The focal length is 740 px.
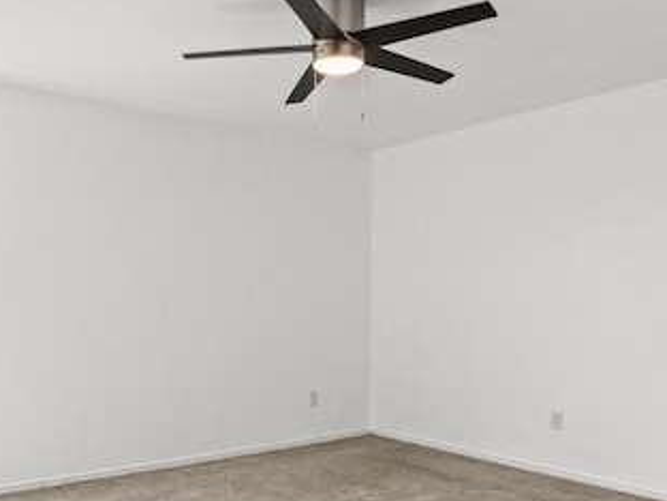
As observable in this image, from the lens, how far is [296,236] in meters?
5.79

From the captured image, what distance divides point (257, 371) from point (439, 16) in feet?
10.9

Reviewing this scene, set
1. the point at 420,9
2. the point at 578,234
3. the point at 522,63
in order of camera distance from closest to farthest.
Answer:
the point at 420,9 < the point at 522,63 < the point at 578,234

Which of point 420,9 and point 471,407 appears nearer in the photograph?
point 420,9

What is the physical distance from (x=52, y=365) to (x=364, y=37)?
276cm

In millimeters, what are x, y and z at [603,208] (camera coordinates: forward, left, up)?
(4827, -1659, 247)

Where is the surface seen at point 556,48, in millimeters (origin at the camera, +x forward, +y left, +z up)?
(3963, -1113, 1013)

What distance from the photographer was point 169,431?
16.2ft

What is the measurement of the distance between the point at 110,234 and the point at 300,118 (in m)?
1.55

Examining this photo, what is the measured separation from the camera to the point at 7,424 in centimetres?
416

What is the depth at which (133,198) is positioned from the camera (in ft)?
15.9

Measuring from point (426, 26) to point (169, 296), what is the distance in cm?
281

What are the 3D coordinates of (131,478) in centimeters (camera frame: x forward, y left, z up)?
(455, 129, -146)

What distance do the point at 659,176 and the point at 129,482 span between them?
3665 millimetres

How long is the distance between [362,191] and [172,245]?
1.88 m

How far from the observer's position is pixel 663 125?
15.0ft

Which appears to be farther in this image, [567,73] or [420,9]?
[567,73]

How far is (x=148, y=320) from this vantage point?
487cm

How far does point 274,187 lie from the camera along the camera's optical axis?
5.68m

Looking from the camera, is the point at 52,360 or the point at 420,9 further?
the point at 52,360

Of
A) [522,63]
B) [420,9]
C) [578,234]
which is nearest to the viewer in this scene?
[420,9]

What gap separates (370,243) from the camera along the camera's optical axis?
631 cm

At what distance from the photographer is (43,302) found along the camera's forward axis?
4.36m
